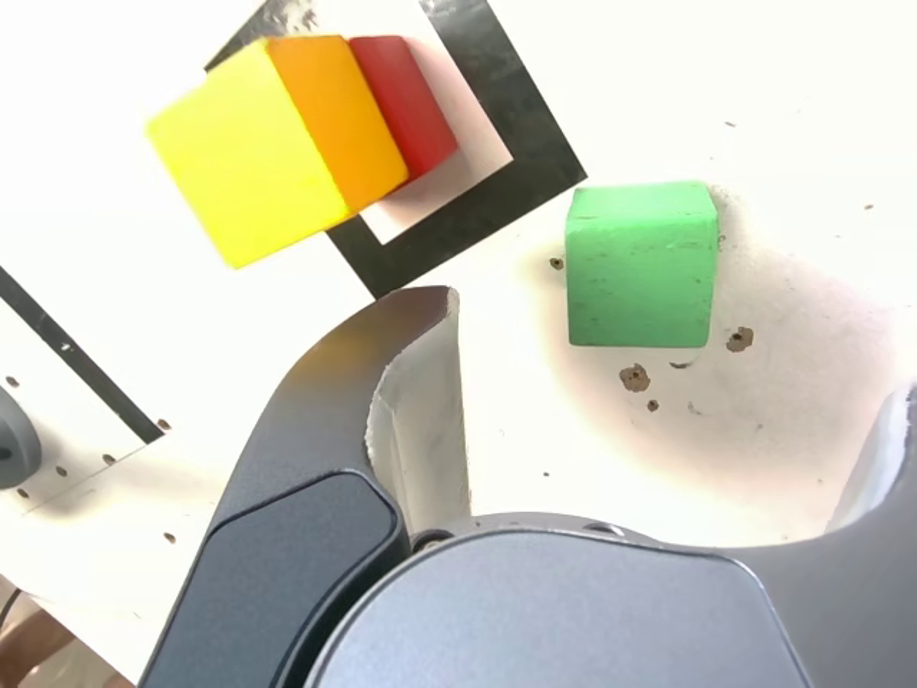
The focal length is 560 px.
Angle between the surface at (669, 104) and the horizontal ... 0°
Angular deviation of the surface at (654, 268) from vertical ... 89°
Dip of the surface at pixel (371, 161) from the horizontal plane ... 90°
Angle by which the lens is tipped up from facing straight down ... 33°
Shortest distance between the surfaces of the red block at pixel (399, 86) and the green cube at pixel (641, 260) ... 41 millimeters
